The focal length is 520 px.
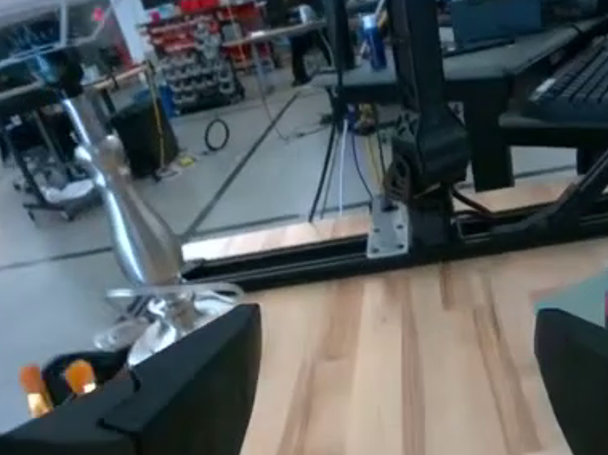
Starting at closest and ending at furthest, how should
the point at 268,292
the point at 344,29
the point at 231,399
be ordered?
1. the point at 231,399
2. the point at 268,292
3. the point at 344,29

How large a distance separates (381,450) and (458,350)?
126 millimetres

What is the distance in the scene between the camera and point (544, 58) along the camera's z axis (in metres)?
0.854

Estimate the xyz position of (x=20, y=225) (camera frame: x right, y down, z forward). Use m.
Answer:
(-2.184, -0.016, 4.225)

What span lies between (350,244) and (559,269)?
0.846ft

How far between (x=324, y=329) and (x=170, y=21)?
548.1 centimetres

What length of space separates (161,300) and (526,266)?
38.6cm

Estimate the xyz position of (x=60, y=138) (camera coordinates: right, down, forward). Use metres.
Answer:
(-1.904, -0.699, 4.282)

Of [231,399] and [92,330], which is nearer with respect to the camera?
[231,399]

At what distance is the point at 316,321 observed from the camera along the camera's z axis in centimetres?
56.8

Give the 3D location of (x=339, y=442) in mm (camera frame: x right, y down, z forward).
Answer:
(29, 172, 409)

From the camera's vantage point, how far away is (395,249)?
2.035 feet

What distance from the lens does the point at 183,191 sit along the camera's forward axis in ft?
12.822

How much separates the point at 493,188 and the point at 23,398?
6.708ft

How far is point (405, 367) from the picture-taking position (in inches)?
18.23

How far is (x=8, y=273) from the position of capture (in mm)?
3391

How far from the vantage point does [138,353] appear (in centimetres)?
54.5

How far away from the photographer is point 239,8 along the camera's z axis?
214.23 inches

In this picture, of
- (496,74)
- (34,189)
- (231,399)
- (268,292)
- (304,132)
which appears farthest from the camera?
(304,132)

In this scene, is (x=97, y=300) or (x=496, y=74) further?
(x=97, y=300)

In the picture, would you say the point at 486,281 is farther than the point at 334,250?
No

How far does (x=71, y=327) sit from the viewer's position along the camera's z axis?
2.568 m

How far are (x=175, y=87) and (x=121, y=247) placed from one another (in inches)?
214.38
